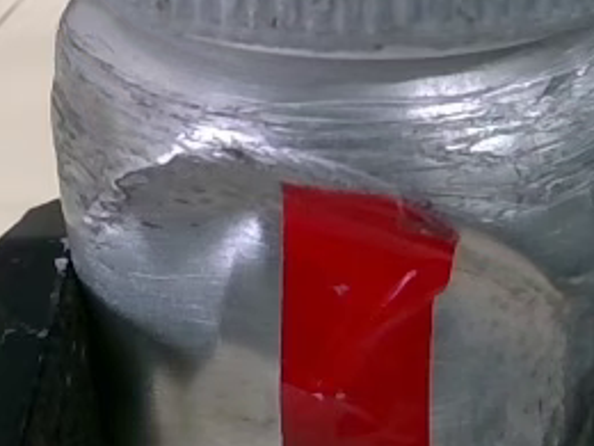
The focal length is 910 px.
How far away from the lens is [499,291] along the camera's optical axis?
63mm

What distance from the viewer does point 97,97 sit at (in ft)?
0.21

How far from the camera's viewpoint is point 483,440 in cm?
6.9

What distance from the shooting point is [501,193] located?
0.06 metres

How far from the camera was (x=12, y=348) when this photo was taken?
6.8 cm

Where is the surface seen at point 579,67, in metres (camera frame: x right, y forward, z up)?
(0.019, 0.061, 0.010)

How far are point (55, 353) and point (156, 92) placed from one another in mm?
22

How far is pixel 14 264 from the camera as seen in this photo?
7.5 cm

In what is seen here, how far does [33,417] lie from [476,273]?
0.03 m

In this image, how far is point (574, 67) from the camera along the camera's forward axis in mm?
61

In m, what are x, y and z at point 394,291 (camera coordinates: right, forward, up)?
(0.006, 0.062, -0.005)

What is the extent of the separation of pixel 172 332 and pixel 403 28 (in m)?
0.03

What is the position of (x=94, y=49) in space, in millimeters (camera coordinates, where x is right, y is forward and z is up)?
(-14, 63, 12)

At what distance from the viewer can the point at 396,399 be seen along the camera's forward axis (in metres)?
0.07

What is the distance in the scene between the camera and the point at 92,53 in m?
0.06

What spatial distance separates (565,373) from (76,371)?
0.04 m
